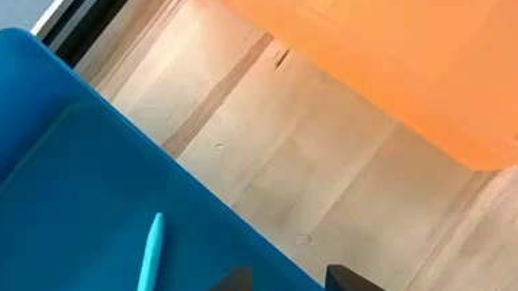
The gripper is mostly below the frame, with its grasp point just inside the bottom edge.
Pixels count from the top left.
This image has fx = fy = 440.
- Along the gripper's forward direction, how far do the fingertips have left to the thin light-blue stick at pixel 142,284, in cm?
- 11.7 cm
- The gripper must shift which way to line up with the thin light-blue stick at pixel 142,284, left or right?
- Left
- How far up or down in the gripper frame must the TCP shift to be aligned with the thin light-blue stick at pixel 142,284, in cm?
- Down by 6.6 cm
